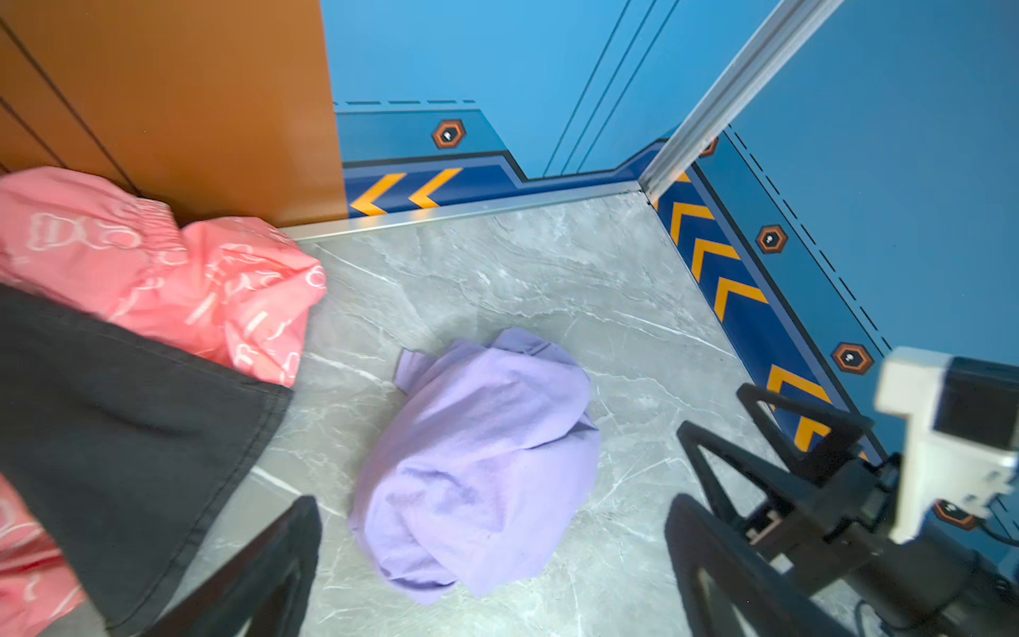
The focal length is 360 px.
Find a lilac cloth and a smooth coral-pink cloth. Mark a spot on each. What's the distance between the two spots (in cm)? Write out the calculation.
Lilac cloth: at (475, 483), depth ≈ 33.5 cm
Smooth coral-pink cloth: at (217, 286), depth ≈ 36.1 cm
Difference across the image ≈ 31.6 cm
Depth difference = 36.1 - 33.5 = 2.6 cm
Straight-line distance = √(difference across the image² + depth difference²) = √(31.6² + 2.6²) = 31.7 cm
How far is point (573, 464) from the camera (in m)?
0.388
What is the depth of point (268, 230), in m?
0.437
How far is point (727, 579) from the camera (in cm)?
7.5
